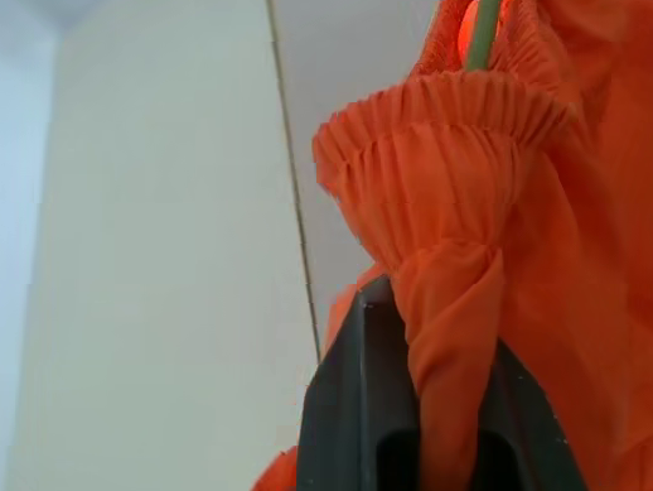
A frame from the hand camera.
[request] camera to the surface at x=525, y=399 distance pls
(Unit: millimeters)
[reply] 61
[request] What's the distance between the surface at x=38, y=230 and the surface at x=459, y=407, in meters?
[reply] 0.681
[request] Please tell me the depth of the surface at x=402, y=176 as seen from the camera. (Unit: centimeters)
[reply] 7.0
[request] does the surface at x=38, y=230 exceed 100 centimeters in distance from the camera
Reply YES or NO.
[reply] NO.
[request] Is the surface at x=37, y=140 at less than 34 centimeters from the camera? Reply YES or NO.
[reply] NO.
